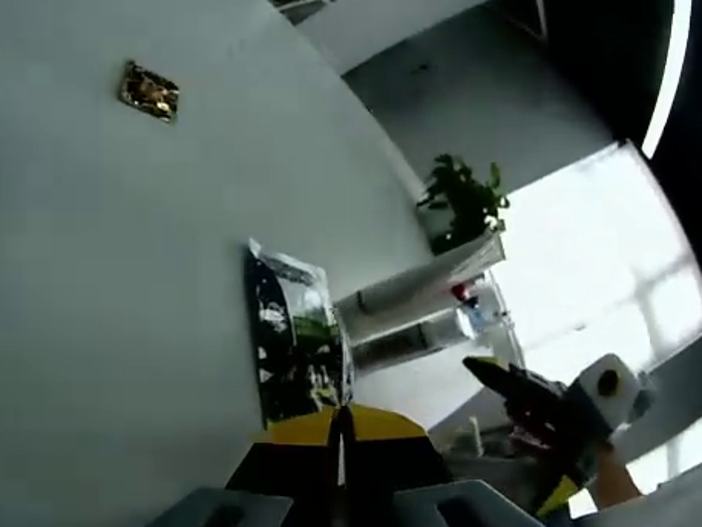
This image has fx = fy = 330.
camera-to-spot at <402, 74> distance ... 3.1 metres
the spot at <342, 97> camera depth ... 0.9 metres
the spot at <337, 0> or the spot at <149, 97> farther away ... the spot at <337, 0>
